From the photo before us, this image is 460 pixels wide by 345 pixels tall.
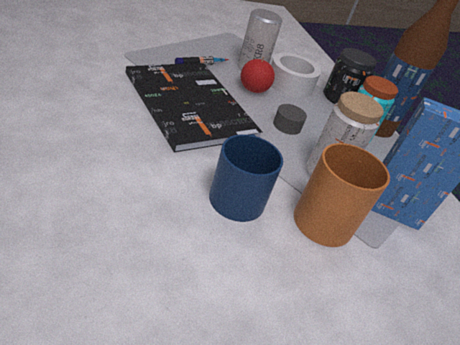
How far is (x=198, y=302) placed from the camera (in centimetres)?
42.0

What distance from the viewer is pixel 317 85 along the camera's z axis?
0.874 meters

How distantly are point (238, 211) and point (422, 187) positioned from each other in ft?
0.855

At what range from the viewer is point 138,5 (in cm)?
98.6

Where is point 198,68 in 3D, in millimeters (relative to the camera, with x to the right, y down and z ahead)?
(-62, -207, 775)

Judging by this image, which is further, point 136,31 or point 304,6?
point 304,6

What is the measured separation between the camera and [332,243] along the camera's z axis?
1.689 ft

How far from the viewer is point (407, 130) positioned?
20.42 inches

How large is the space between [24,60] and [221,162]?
17.63 inches

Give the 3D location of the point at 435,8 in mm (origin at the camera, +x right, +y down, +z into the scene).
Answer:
(336, -268, 633)

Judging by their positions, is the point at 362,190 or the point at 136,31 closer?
the point at 362,190

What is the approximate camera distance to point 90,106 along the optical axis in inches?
24.90

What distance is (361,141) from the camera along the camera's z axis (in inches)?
21.69

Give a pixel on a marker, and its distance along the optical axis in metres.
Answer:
[200,60], 0.802 metres

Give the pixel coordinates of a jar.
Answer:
[348,73]

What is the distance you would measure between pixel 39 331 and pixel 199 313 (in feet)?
0.503

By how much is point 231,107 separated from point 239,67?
18.1cm

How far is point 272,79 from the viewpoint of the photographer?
756mm

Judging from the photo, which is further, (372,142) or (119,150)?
(372,142)
